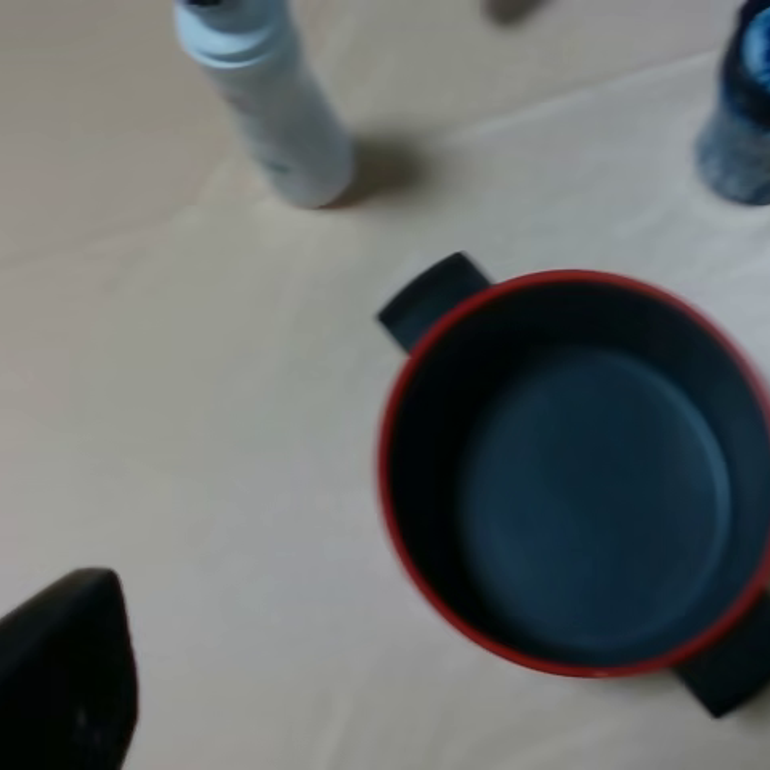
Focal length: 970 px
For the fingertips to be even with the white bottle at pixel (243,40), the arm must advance 24.6cm.
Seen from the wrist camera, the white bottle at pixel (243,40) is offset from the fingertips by 8.4cm to the left.
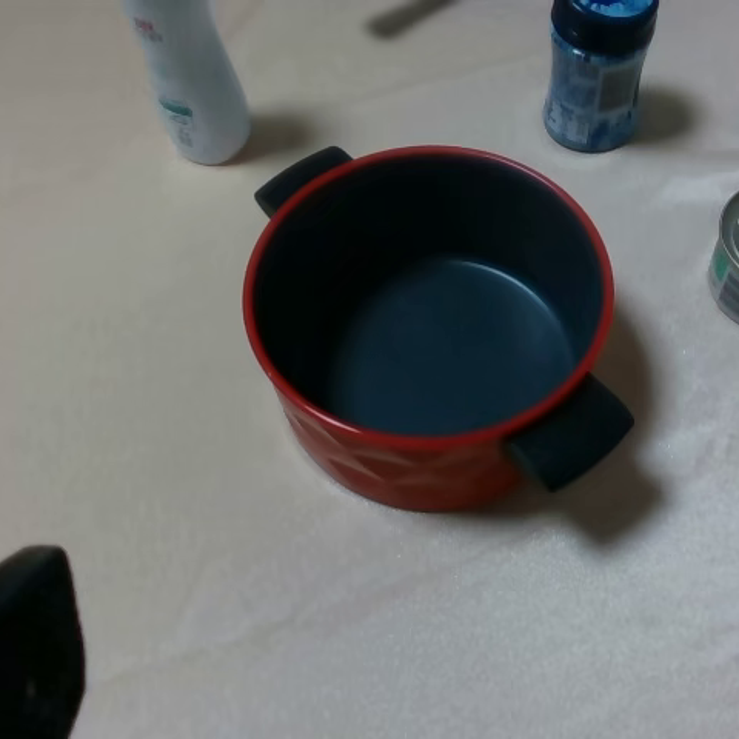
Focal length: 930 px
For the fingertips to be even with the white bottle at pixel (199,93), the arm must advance 36.7cm.
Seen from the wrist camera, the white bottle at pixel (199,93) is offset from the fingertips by 10.8cm to the left.
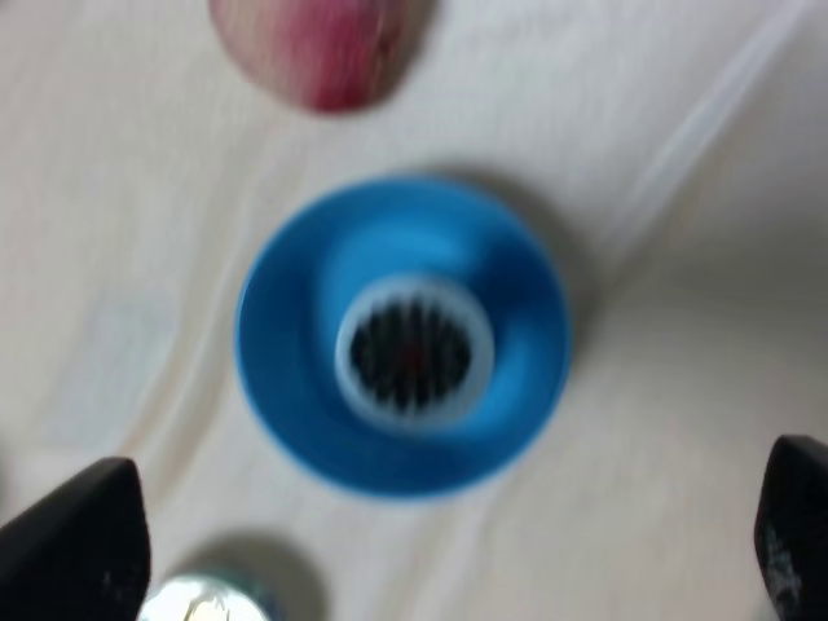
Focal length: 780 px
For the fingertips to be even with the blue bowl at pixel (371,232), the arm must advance 18.7cm.
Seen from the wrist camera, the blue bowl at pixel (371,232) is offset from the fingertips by 2.1cm to the left.
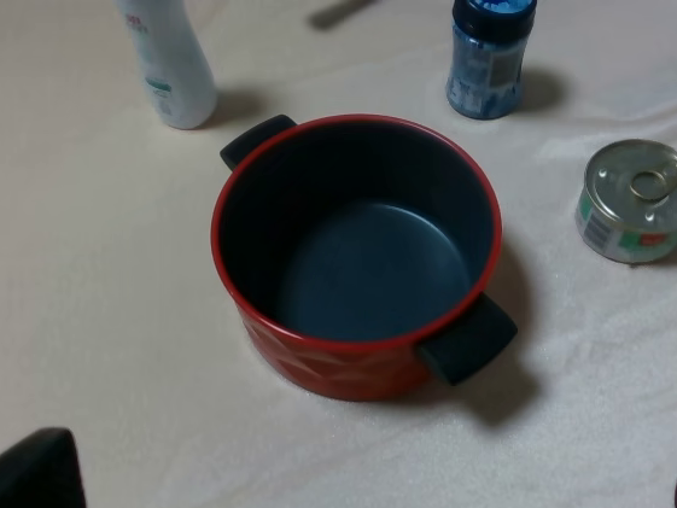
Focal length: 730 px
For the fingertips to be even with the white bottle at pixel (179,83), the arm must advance 37.2cm.
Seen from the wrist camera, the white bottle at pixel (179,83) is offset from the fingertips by 10.8cm to the left.
